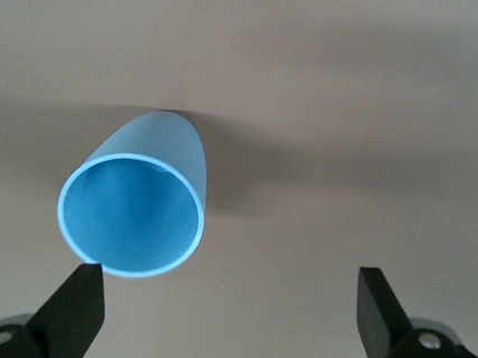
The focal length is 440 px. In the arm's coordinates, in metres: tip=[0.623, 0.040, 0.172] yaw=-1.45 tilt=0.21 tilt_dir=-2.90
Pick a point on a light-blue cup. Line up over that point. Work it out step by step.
Light-blue cup: at (131, 206)
Spot straight below the gripper: (240, 122)
Error right in the image ≈ -0.075 m
Error up in the image ≈ -0.044 m
Image right, in the arm's axes = (cos(yaw), sin(yaw)) = (cos(-1.45), sin(-1.45)) = (0.121, -0.993)
Image up, in the arm's axes = (-sin(yaw), cos(yaw)) = (0.993, 0.121)
Move = error right · image right + error up · image up = -0.075 · (0.121, -0.993) + (-0.044) · (0.993, 0.121) = (-0.053, 0.069) m
New position = tip + move = (0.623, 0.040) + (-0.053, 0.069) = (0.570, 0.109) m
Length of the move = √((-0.053)² + 0.069²) = 0.087 m
Already lined up (within 0.02 m)? 0.087 ≥ 0.02, so no
